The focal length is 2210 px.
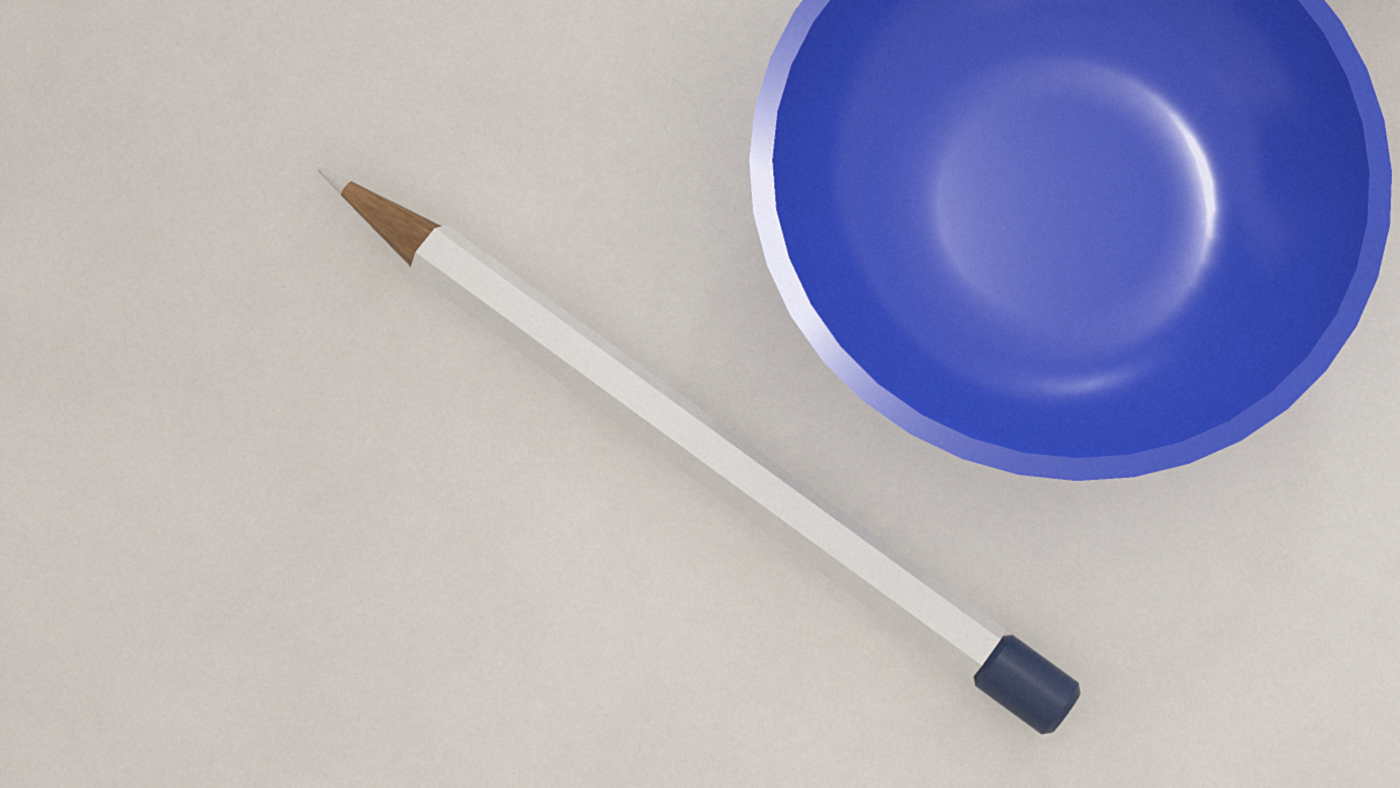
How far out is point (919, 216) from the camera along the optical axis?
1.016 ft

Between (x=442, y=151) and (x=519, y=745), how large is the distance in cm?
8.5

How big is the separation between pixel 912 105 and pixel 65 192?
0.121 m

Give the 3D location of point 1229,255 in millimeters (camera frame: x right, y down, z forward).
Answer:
(74, -19, 307)

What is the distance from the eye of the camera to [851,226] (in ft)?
1.007

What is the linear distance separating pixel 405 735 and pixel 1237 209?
0.136 meters

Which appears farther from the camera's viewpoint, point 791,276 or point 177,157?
point 177,157

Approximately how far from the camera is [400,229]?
0.306m

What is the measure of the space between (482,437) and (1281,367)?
10.8 cm

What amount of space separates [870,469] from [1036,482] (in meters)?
0.023

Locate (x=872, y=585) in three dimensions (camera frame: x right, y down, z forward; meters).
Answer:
(0.023, 0.025, 0.293)

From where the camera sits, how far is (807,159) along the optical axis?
30.3 centimetres

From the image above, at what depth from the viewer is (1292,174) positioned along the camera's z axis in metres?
0.305

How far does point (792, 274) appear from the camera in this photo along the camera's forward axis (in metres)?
0.290

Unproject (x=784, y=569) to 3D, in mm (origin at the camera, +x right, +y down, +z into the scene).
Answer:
(12, 24, 302)

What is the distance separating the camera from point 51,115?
0.317 meters

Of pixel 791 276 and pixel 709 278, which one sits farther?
pixel 709 278

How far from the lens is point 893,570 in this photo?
0.964 ft

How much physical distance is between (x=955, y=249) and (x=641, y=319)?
0.147 feet

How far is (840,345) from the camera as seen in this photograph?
28.8 centimetres
